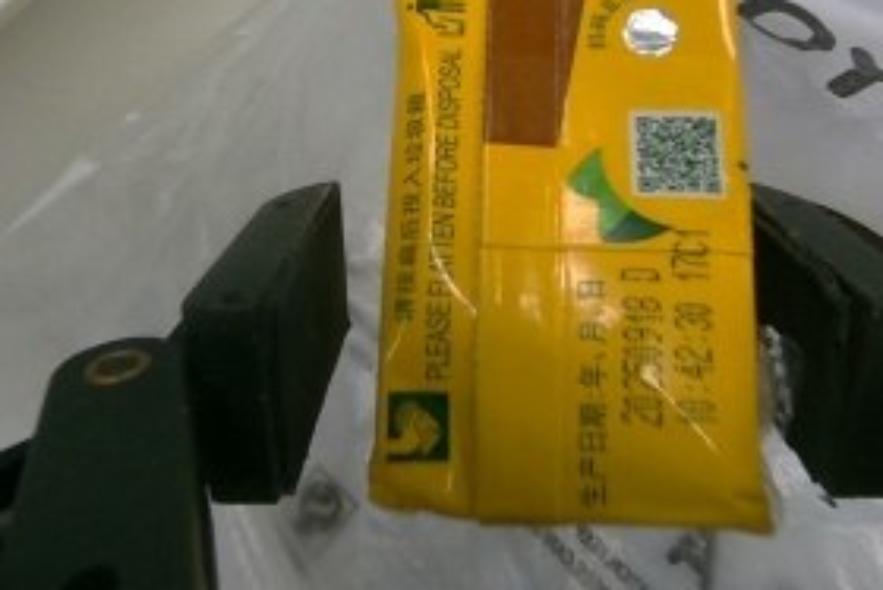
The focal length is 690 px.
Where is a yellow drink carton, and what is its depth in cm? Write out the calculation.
Position in the image: (566, 244)
Edges: (386, 241), (752, 241)
Apparent size = 752 - 386 = 366 px
True size ≈ 3.9 cm
Depth = focal length · true size / apparent size = 690 · 3.9 / 366 = 7.4 cm
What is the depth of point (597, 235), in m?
0.072
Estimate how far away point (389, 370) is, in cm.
7.1
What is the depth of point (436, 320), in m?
0.071
